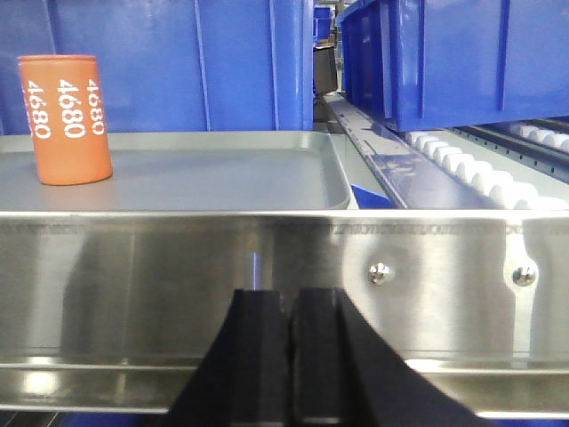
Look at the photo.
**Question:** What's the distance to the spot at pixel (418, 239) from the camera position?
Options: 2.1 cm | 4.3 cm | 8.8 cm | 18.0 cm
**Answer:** 18.0 cm

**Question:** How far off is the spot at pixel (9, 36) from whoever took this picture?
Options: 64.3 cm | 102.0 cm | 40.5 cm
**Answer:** 40.5 cm

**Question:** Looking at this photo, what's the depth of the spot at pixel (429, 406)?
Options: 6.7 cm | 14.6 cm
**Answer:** 6.7 cm

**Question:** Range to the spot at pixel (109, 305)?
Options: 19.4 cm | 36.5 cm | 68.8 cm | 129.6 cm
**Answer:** 19.4 cm

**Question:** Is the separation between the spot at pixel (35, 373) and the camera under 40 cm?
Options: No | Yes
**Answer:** Yes

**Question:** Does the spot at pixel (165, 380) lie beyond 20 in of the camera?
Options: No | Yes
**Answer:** No

